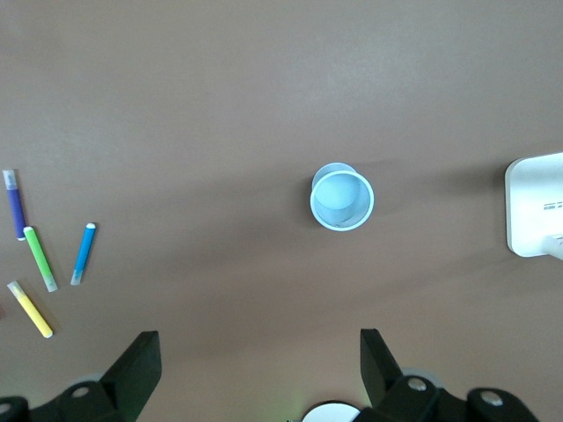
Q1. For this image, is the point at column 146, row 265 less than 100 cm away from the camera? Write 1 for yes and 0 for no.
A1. 1

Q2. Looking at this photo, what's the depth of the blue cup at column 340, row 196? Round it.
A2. About 58 cm

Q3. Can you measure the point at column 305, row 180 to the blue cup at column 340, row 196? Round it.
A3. About 7 cm

